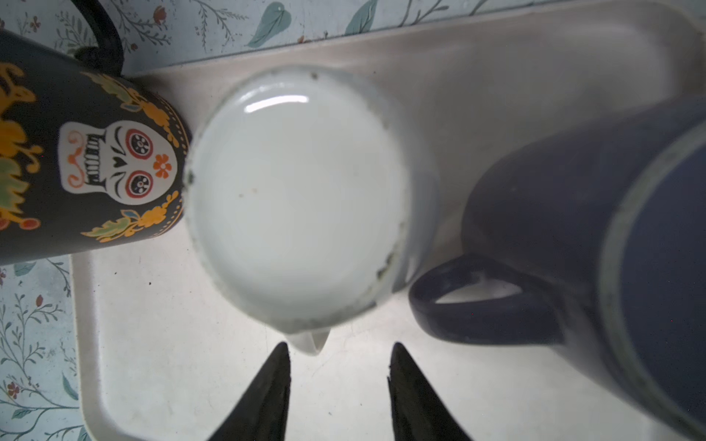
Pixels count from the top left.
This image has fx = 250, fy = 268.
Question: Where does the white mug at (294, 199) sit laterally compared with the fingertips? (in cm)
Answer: 0.9 left

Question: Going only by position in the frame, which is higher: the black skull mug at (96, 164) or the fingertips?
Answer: The black skull mug at (96, 164)

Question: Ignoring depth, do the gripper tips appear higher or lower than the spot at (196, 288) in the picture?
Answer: Lower

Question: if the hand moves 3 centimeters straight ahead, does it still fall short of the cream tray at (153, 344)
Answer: Yes

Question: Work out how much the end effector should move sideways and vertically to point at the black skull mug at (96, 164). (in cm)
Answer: 11.3 left, 5.5 up

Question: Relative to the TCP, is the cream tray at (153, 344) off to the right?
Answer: No

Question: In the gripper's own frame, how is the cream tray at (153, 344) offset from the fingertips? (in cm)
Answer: 14.4 left, 8.4 down, 7.0 forward

